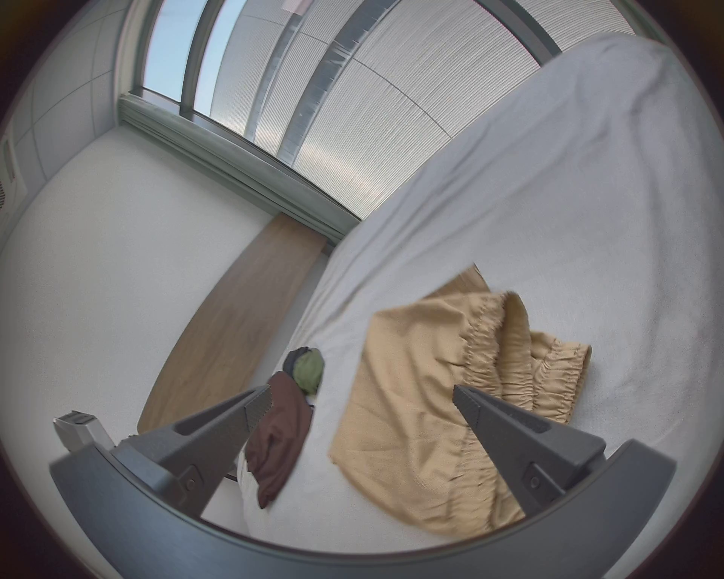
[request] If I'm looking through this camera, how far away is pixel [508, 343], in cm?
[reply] about 11.7 centimeters
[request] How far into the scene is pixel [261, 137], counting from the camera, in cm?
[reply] about 96.6 centimeters
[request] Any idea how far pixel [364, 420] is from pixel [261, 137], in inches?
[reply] about 59.2 inches
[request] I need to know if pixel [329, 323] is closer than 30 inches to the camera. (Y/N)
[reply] Y
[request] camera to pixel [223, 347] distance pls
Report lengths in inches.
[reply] about 30.7 inches
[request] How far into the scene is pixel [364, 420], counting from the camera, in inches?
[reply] about 7.8 inches
